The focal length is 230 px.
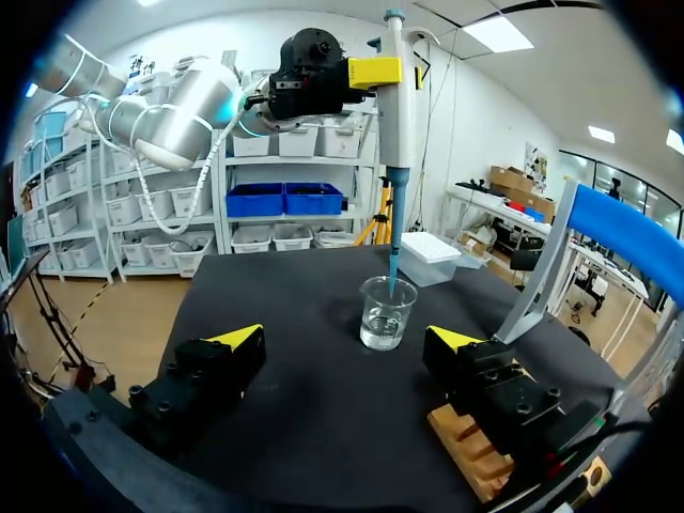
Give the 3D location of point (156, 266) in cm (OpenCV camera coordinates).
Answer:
(-162.2, 14.2, 141.1)

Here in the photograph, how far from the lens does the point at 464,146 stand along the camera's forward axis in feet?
7.995

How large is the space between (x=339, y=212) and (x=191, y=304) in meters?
1.418

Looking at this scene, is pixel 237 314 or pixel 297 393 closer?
pixel 297 393

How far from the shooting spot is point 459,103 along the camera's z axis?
2158mm

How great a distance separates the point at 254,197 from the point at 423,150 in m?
1.891

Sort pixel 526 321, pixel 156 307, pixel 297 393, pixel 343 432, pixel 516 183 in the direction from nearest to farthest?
pixel 343 432 → pixel 297 393 → pixel 526 321 → pixel 156 307 → pixel 516 183

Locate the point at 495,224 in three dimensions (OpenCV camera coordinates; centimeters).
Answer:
(218.6, -36.9, 278.5)

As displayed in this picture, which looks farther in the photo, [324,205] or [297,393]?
[324,205]

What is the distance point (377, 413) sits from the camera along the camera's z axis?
189 millimetres

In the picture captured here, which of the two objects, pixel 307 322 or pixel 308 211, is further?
pixel 308 211

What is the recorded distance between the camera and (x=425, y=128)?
217.0 cm

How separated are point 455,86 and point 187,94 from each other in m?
3.080

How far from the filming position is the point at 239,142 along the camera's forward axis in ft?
4.097

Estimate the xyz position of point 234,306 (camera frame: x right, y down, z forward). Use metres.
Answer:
(-0.180, 0.090, 0.323)

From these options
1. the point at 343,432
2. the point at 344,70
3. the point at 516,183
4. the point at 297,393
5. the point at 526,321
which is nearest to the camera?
the point at 344,70

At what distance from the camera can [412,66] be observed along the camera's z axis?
128 millimetres

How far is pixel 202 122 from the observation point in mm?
239

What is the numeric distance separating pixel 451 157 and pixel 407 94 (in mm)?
2830

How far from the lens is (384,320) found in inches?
9.82

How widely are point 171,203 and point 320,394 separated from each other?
1.900 metres

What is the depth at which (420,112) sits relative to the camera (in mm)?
2075

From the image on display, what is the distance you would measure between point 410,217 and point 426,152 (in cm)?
80.3
